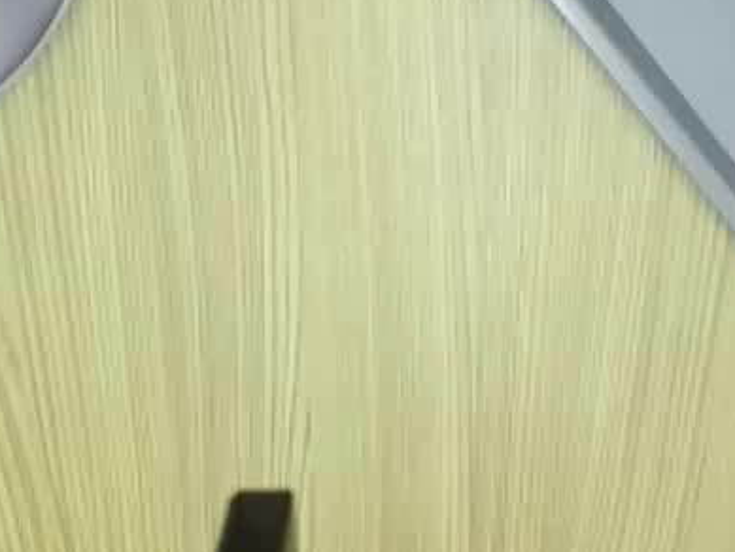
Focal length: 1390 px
range to pixel column 728, row 112	26.3 inches
measured depth of pixel column 456, row 4	24.9 inches
real distance pixel column 248, row 377 to pixel column 683, row 299	9.1 inches
pixel column 683, row 299 z distance from camera	28.4 inches
pixel column 248, row 377 camera depth	28.3 inches
